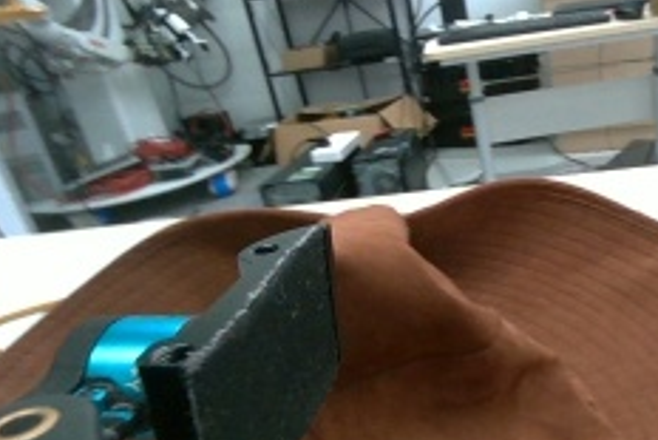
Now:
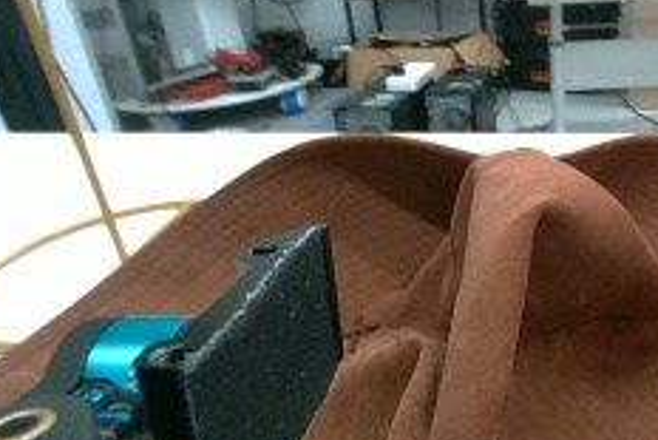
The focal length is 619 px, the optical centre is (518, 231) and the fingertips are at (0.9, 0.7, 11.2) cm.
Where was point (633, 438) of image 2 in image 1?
out of view
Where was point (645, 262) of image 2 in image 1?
[439, 298]
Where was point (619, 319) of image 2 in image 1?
[438, 356]
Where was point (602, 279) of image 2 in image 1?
[397, 320]
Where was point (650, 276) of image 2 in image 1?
[448, 311]
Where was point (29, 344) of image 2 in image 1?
out of view
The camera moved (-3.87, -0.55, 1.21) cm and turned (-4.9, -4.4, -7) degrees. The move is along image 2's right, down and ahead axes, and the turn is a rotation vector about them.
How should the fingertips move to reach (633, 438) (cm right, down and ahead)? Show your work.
Same point in image 1: out of view, so can't triangulate
Depth by eye ≈ 17.1 cm
Right of the camera = (x - centre x) × depth / focal length = (633 - 518) × 17.1 / 619 = 3.2 cm
Down from the camera = (y - centre y) × depth / focal length = (438 - 231) × 17.1 / 619 = 5.7 cm
Offset = (right, down, depth) - fingertips = (3.2, 5.7, 17.1) - (0.9, 0.7, 11.2) = (2.3, 5.0, 5.9) cm
Is that point where the fingertips would close? no
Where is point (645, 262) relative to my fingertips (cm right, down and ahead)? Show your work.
Same point in image 1: (439, 298)
Lens distortion: small
Without the rotation = (439, 298) rotated by (4.9, 4.4, 7) degrees = (483, 238)
Disparity in x = 483 - 645 = -162 px
Pixels from centre = 483 - 518 = -35 px
Depth = (focal length × move right - pixels from centre × move ahead) / disparity = (619 × (-3.87) - (-35) × 1.21) / (-162) = (-2395.53 - (-42.35)) / (-162) = -2353.18 / (-162) = 14.5 cm
Right of the camera = (x - centre x) × depth / focal length = (645 - 518) × 14.5 / 619 = 3.0 cm
Down from the camera = (y - centre y) × depth / focal length = (262 - 231) × 14.5 / 619 = 0.7 cm
Offset = (right, down, depth) - fingertips = (3.0, 0.7, 14.5) - (0.9, 0.7, 11.2) = (2.1, 0.0, 3.3) cm
Is that point where the fingertips would close? no
